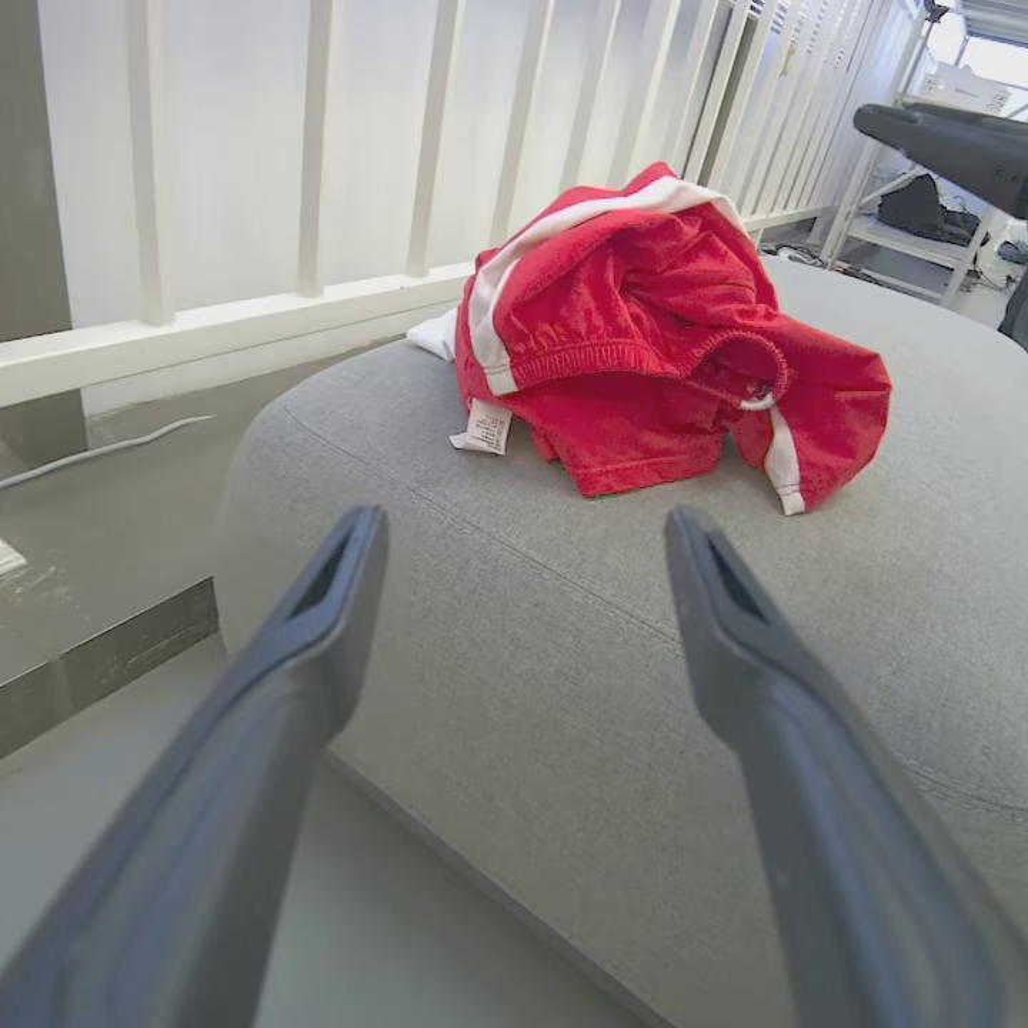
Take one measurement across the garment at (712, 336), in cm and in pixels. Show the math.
True size ≈ 22.7 cm
Opposite edges: (459, 315), (867, 350)
Size in pixels = √((867 − 459)² + (350 − 315)²) = 409 px
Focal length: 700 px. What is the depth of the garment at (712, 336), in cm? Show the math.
Distance = focal length × true size / size in pixels = 700 × 22.7 / 409 = 38.9 cm
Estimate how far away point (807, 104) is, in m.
2.031
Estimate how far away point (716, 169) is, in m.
1.781
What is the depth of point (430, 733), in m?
0.409
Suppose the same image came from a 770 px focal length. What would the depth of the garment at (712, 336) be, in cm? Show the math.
Distance = focal length × true size / size in pixels = 770 × 22.7 / 409 = 42.7 cm
